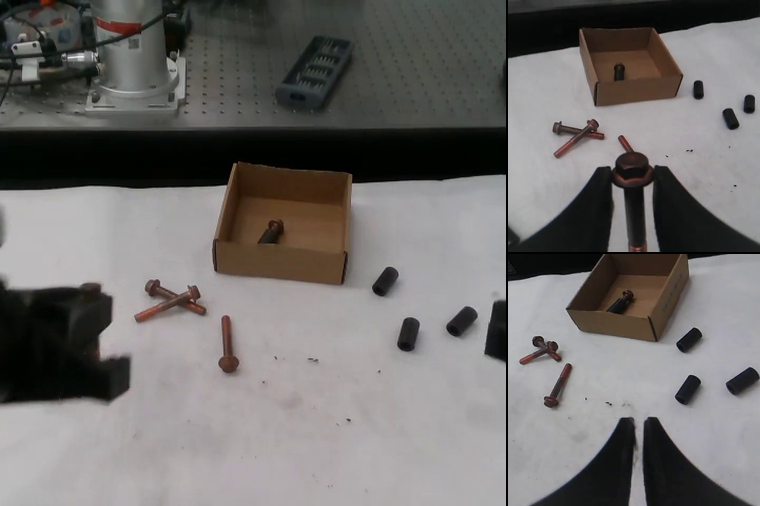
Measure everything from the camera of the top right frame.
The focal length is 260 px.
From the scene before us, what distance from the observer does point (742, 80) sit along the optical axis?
526 millimetres

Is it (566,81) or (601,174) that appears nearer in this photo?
(601,174)

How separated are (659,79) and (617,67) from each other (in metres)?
0.090

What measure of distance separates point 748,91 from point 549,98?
36.7 centimetres

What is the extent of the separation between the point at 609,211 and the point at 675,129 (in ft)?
1.041

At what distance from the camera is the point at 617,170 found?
11.4cm

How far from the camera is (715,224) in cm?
7.4

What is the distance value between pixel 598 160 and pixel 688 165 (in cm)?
12.8

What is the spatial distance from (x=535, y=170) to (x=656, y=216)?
0.260m

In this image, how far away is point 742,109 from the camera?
46.7 cm

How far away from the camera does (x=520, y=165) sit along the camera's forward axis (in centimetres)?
33.2

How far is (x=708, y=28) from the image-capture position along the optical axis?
645 mm

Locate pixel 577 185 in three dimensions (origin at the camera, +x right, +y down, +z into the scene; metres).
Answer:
(-0.071, 0.074, 0.327)

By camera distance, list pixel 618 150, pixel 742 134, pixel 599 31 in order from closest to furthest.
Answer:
1. pixel 618 150
2. pixel 742 134
3. pixel 599 31

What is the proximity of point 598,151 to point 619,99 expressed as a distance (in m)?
0.102

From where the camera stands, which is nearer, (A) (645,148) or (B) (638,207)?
(B) (638,207)

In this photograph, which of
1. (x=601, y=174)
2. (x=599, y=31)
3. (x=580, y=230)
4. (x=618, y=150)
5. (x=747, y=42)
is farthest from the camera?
(x=747, y=42)

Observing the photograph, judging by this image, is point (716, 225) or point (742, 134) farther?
point (742, 134)

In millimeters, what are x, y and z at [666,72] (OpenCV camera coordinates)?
(60, -98, 475)

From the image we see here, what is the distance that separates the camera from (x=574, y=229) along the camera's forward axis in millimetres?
71

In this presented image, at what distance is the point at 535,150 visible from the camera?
34.9cm

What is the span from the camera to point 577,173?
0.337 m

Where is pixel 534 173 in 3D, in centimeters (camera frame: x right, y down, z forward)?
(-12.5, 6.0, 32.8)
